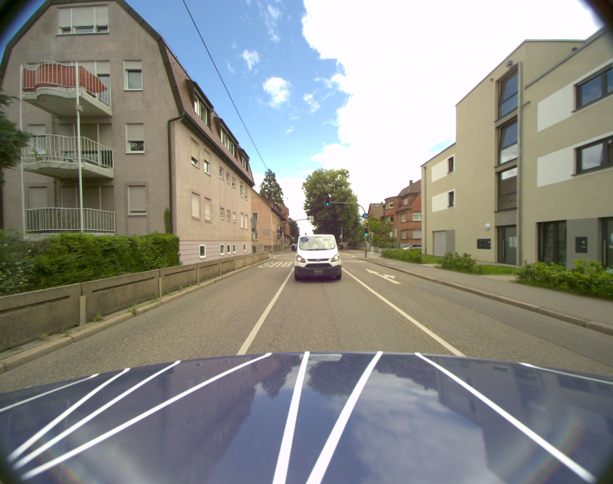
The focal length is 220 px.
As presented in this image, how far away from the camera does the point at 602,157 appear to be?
28.9 feet

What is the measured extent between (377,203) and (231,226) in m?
57.0

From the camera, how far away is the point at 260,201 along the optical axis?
34785 mm

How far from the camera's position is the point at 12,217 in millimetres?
9873

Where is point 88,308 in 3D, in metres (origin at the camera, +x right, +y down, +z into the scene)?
(-4.32, 1.26, 4.25)

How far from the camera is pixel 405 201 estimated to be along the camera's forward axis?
122 ft

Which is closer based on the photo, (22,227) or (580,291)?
(580,291)

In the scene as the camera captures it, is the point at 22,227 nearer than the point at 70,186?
Yes

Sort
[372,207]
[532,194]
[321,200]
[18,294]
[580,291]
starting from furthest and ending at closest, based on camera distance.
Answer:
1. [372,207]
2. [321,200]
3. [532,194]
4. [580,291]
5. [18,294]

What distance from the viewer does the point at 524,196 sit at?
467 inches

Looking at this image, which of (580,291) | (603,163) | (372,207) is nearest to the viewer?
(580,291)

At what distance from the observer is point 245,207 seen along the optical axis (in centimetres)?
2068

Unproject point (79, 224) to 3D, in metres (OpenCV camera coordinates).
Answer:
(-9.04, -0.79, 8.51)

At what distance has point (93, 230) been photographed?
888 cm

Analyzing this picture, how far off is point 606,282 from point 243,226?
19.9m

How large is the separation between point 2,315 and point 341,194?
4273 centimetres

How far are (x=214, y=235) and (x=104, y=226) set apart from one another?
5.28 m

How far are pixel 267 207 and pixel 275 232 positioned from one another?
198 inches

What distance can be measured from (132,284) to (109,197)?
7.32 meters

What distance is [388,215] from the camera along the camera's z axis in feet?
133

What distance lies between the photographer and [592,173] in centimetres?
901

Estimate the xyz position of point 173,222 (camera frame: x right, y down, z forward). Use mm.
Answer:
(-6100, -977, 9821)

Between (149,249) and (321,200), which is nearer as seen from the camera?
(149,249)
